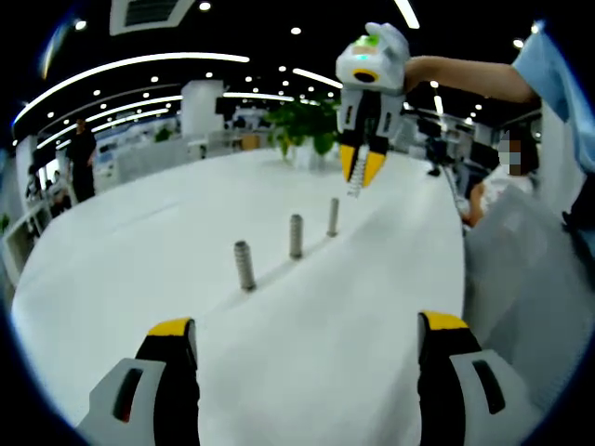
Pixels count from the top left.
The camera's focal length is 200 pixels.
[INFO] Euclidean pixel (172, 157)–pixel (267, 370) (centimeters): 111
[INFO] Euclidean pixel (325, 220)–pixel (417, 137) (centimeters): 515
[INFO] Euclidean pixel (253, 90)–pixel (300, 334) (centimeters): 615
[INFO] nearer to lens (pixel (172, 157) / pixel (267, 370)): pixel (267, 370)
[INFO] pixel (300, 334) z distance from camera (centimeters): 16
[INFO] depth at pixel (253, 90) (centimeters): 457
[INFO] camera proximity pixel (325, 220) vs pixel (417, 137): pixel (325, 220)
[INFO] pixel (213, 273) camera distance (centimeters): 22
